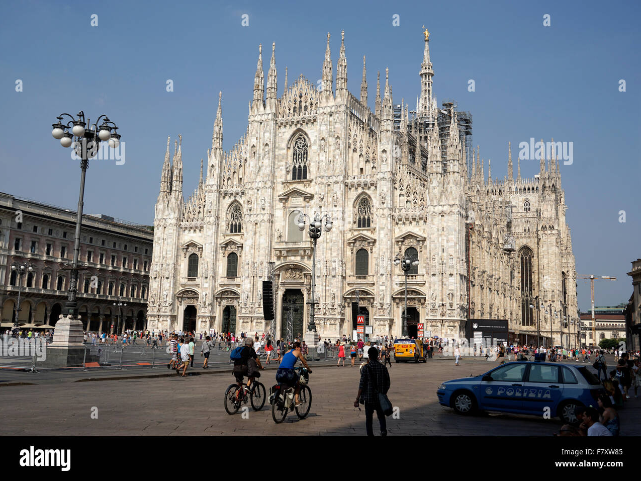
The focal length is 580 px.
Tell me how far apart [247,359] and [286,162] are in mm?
42981

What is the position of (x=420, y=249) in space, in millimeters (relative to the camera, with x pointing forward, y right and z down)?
(47989, 8231, 763)

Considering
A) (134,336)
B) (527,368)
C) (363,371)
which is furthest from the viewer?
(134,336)

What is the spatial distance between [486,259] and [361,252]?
610 inches

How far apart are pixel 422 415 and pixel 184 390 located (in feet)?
23.4

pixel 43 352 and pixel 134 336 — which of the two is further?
pixel 134 336

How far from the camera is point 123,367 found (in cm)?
2423

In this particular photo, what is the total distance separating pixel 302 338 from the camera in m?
49.8

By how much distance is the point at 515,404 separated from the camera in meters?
12.2

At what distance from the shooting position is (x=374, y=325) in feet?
157

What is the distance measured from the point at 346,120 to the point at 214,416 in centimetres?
4238

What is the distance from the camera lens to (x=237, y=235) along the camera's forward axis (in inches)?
2140

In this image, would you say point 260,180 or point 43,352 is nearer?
point 43,352

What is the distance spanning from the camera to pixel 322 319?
4928cm

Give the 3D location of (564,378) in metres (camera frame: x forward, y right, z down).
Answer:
(12.15, 5.09, 2.87)

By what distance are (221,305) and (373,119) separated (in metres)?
23.7

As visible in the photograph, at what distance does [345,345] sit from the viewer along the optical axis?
40779mm

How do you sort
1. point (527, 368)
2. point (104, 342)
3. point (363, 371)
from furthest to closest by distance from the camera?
point (104, 342) → point (527, 368) → point (363, 371)

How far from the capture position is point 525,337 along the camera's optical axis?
248 feet

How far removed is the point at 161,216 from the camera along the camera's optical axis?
5705cm

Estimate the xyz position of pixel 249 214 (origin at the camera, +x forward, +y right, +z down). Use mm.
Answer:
(53477, -6494, -2421)

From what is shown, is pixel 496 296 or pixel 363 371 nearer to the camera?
pixel 363 371

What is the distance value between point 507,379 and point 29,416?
31.2 ft
